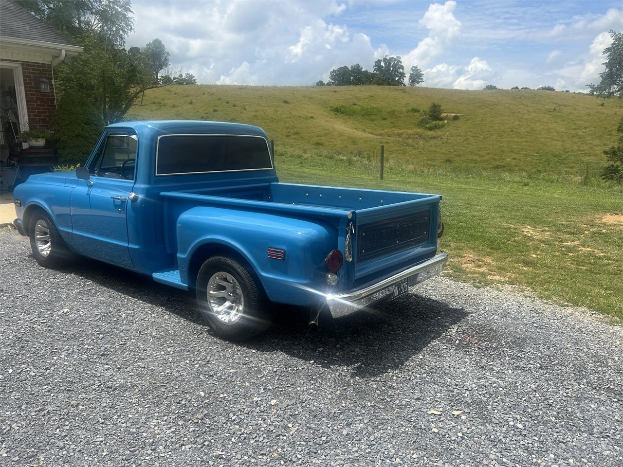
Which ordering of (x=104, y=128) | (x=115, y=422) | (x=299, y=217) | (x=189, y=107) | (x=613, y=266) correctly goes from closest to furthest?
(x=115, y=422), (x=299, y=217), (x=104, y=128), (x=613, y=266), (x=189, y=107)

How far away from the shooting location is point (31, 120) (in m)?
11.8

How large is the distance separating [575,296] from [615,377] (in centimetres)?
193

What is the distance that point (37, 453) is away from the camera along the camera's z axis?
2.76 m

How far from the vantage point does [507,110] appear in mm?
53656

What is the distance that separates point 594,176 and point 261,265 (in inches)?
823

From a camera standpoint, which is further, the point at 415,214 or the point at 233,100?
the point at 233,100

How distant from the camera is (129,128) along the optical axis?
4.93 m

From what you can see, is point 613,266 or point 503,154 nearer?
point 613,266

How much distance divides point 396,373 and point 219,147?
10.1ft

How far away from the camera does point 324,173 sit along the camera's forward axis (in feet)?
59.7

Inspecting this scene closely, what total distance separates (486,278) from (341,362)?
3.05 meters

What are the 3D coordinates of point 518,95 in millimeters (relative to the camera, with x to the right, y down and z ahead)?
(27202, -18124, 63281)

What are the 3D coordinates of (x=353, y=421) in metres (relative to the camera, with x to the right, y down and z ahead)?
(0.27, 1.20, 3.08)

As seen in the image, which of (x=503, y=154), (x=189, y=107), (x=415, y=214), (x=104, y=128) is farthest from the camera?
(x=189, y=107)

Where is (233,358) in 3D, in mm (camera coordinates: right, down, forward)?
(-629, 1016, 3904)

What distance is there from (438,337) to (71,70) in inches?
540

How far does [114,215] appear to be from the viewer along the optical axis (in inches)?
192

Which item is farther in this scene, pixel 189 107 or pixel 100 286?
pixel 189 107

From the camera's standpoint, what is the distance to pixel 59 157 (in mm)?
11836

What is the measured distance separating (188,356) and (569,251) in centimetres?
607

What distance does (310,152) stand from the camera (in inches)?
1174

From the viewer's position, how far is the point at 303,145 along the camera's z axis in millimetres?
36062
